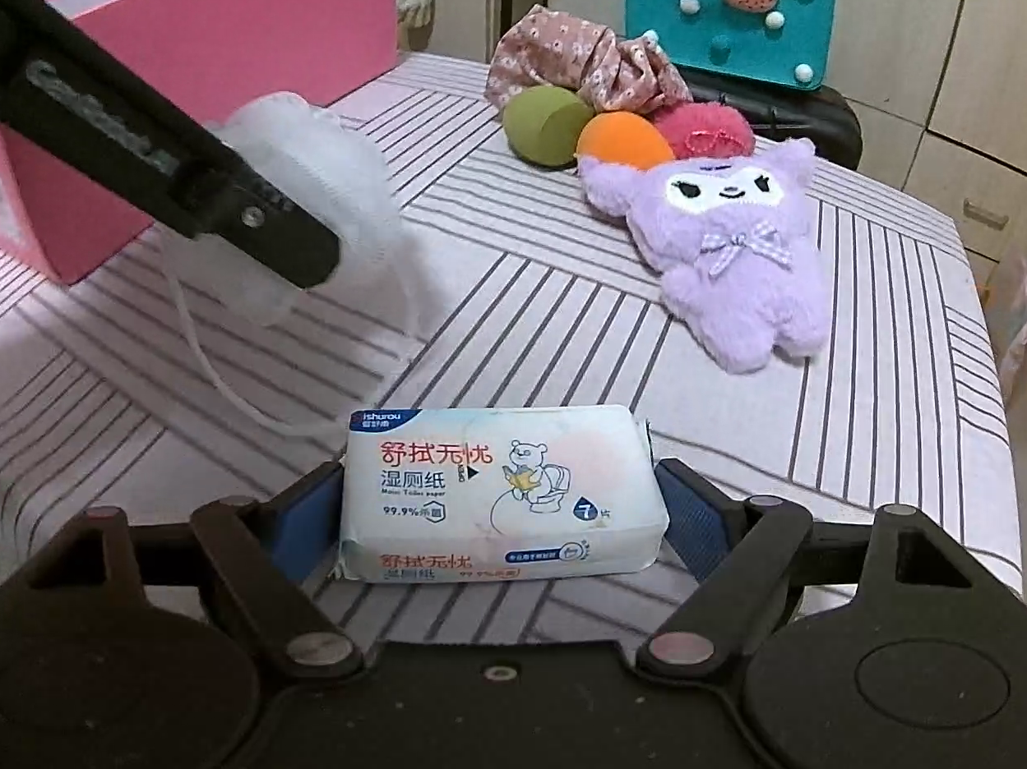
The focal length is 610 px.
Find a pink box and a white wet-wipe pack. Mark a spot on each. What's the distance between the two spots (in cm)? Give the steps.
Pink box: at (228, 15), depth ~ 24.4 cm
White wet-wipe pack: at (552, 490), depth ~ 13.9 cm
Gap in the image plane ~ 23.6 cm
Depth gap = 24.4 - 13.9 = 10.5 cm
Distance = sqrt(gap in the image plane**2 + depth gap**2) = sqrt(23.6**2 + 10.5**2) = 25.8 cm
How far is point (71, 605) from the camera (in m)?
0.058
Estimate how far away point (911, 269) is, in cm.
25.4
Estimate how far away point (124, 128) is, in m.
0.083
